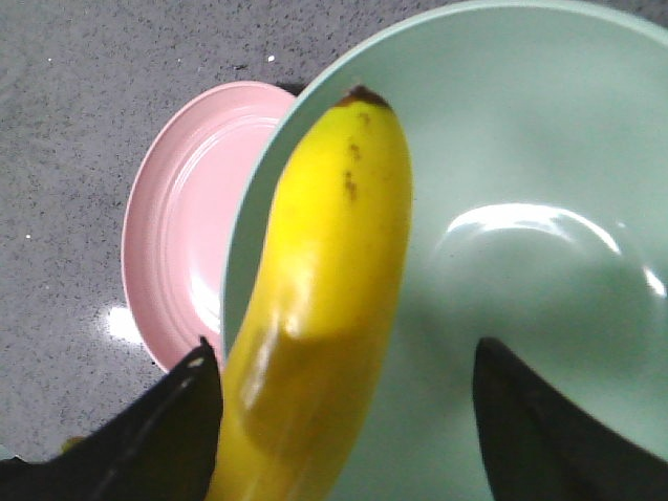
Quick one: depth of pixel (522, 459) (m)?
About 0.088 m.
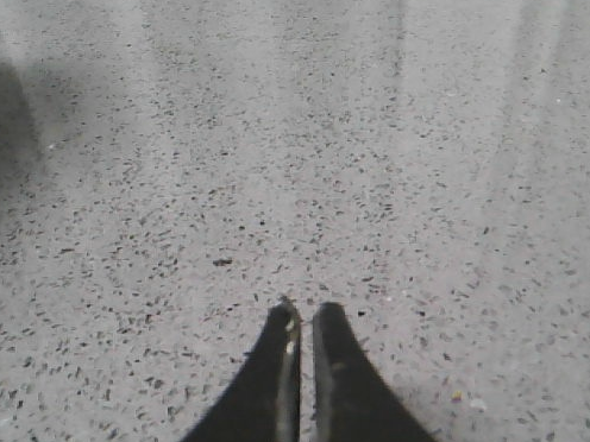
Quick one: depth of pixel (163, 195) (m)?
About 0.225 m.
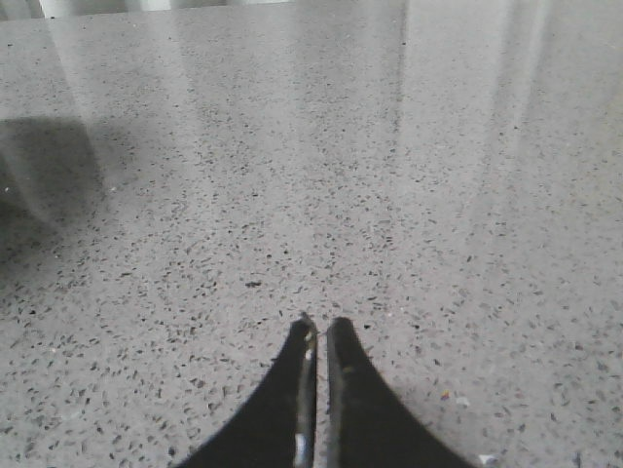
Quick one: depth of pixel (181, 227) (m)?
About 0.227 m.
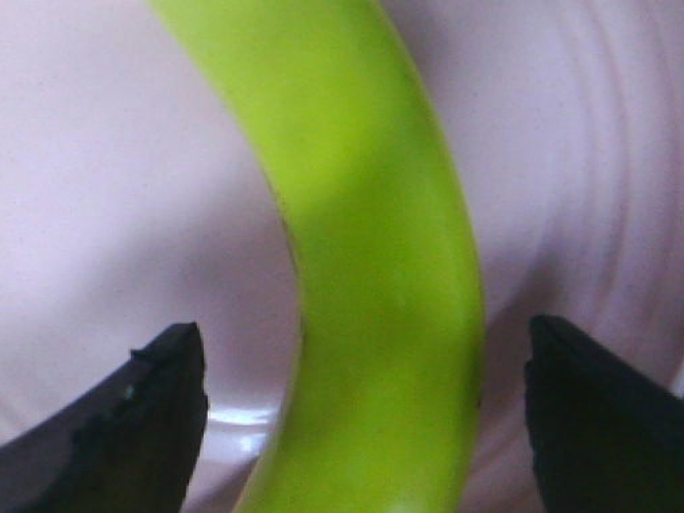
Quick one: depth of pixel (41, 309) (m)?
About 0.155 m.
